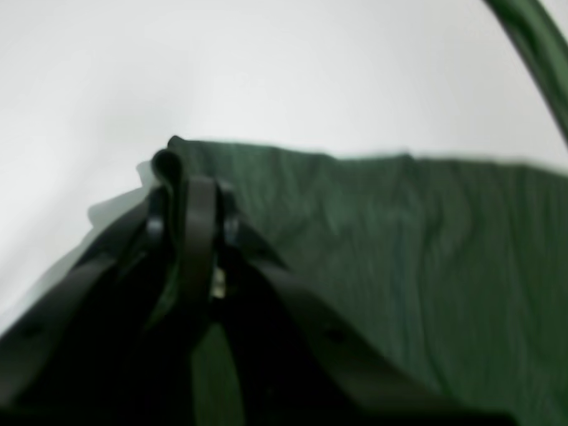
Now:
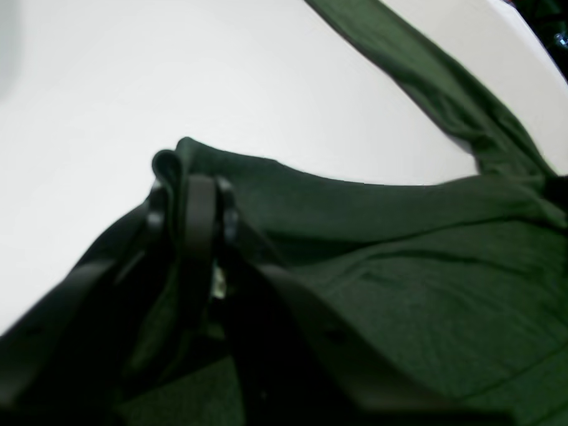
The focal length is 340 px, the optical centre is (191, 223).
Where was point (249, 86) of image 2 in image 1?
[380, 68]
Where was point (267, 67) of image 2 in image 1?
[409, 26]
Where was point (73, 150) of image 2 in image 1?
[33, 241]
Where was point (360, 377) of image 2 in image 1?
on the gripper
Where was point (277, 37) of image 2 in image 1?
out of view
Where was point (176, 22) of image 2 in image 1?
out of view
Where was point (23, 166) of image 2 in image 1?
out of view
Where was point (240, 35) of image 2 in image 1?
out of view
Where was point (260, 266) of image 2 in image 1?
on the gripper
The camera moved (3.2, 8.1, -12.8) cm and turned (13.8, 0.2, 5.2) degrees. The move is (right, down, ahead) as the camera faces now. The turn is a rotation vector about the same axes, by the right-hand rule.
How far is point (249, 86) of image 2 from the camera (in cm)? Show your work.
Same point in image 1: (380, 68)
Lens distortion: small
With the camera's turn undone = (380, 68) rotated by (-13.8, -0.2, -5.2) degrees = (354, 144)
Disparity in x = 354 - 249 = 105 px
Pixels from centre = 354 - 191 = 163 px
Depth = (focal length · move right - pixels from centre · move ahead) / disparity = (340 · 3.2 - 163 · (-12.8)) / 105 = (1088 - (-2086.4)) / 105 = 3174.4 / 105 = 30.2 cm
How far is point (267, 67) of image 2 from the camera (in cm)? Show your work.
Same point in image 1: (409, 26)
Lens distortion: small
With the camera's turn undone = (409, 26) rotated by (-13.8, -0.2, -5.2) degrees = (372, 108)
Disparity in x = 372 - 267 = 105 px
Pixels from centre = 372 - 191 = 181 px
Depth = (focal length · move right - pixels from centre · move ahead) / disparity = (340 · 3.2 - 181 · (-12.8)) / 105 = (1088 - (-2316.8)) / 105 = 3404.8 / 105 = 32.4 cm
